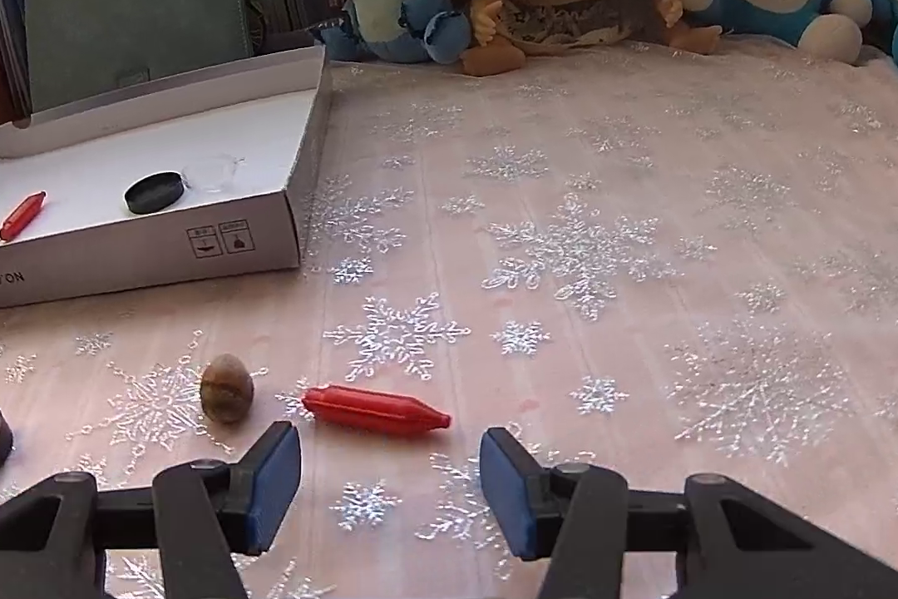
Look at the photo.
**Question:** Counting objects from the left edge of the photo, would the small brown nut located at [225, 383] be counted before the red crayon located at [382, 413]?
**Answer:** Yes.

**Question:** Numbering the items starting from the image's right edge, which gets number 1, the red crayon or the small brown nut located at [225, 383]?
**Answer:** The red crayon.

